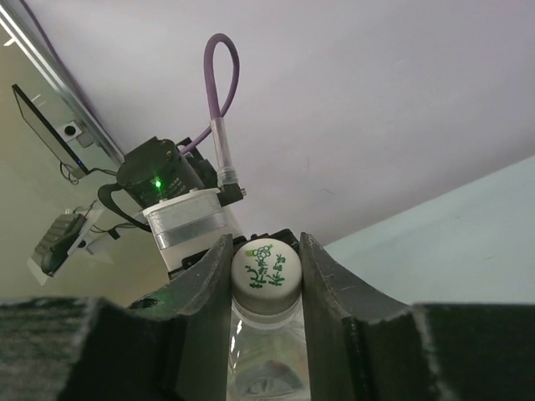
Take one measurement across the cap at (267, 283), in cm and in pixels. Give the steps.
Physical size ≈ 2.8 cm
Endpoints: (267, 238), (267, 314)
Size in the image = 314 - 238 = 76 px
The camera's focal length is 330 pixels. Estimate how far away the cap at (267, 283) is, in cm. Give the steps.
Distance from the camera = focal length · physical size / size in the image = 330 · 2.8 / 76 = 12.2 cm
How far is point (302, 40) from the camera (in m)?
0.713
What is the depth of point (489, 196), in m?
0.721
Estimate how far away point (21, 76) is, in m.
0.761
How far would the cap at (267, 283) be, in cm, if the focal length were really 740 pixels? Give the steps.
Distance from the camera = focal length · physical size / size in the image = 740 · 2.8 / 76 = 27.3 cm
